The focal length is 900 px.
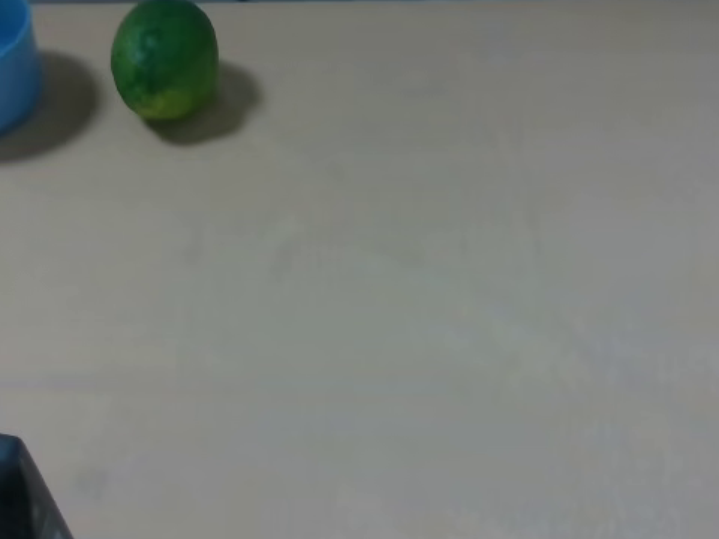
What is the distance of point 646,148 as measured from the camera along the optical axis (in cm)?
55.1

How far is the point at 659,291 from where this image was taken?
478mm

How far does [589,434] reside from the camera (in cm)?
42.1

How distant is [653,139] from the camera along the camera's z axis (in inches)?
21.88

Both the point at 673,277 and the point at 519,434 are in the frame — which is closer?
the point at 519,434

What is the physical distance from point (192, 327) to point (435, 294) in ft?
0.42

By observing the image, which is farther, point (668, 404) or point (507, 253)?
point (507, 253)

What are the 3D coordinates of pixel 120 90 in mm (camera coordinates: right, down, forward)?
(-141, -106, 538)

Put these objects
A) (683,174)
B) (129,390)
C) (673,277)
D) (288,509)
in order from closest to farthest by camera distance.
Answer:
(288,509) → (129,390) → (673,277) → (683,174)

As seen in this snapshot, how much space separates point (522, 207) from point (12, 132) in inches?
12.32

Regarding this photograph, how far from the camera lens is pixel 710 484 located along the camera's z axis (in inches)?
15.93

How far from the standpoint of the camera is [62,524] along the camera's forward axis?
35.3 cm

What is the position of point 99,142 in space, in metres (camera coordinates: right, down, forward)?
(-0.159, -0.077, 0.555)

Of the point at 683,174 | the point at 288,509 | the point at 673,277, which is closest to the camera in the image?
the point at 288,509

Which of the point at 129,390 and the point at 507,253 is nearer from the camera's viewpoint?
the point at 129,390

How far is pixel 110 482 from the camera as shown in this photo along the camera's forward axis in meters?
0.41

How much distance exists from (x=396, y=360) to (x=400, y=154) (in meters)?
0.15

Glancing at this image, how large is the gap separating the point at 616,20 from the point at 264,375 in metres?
0.37

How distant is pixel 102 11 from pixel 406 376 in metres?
0.37

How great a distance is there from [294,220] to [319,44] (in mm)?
167

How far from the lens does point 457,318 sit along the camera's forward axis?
1.529 feet

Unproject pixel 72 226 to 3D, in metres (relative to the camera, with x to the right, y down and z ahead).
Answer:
(-0.161, -0.024, 0.509)

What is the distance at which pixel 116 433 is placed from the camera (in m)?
0.42
